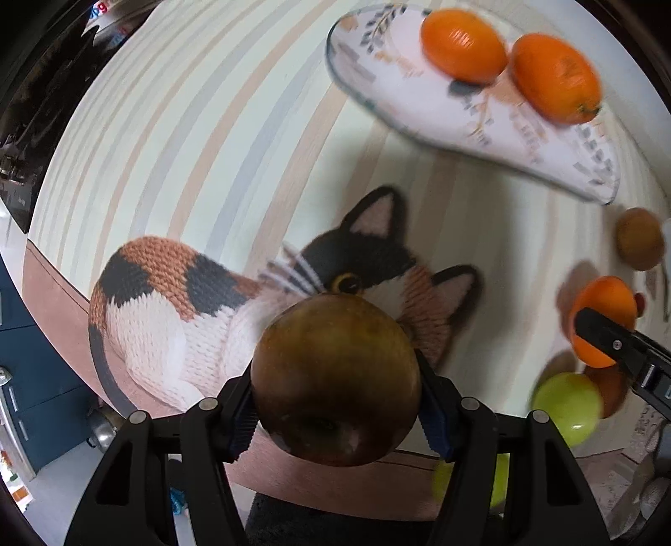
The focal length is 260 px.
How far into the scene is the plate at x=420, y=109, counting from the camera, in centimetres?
~12.8 centimetres.
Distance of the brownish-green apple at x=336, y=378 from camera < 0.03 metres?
No.
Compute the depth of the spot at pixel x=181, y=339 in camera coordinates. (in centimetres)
~14.0 centimetres.
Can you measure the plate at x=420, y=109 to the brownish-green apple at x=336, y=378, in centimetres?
~15.7 centimetres.
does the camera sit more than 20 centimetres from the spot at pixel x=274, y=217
No.
